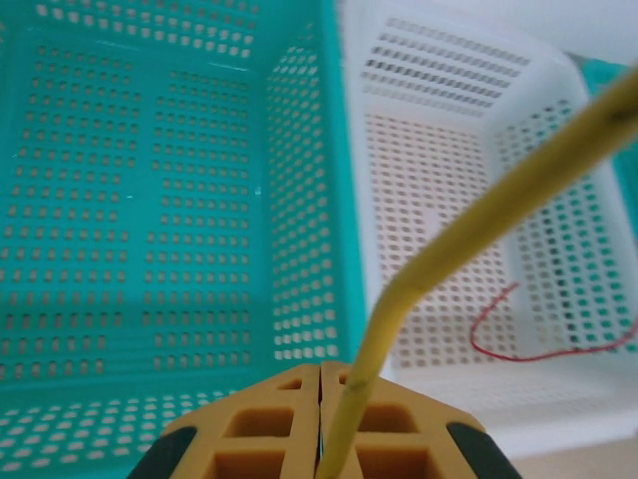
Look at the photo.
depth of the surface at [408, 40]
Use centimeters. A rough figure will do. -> I'd estimate 36 cm.
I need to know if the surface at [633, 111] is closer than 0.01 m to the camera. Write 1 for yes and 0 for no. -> 0
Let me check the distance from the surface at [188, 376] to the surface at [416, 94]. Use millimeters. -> ~346 mm
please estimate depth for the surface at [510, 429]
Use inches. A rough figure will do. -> Approximately 9 in.
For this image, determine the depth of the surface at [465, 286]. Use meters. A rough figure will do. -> Somewhere near 0.38 m.
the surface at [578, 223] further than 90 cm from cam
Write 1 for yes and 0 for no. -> 0
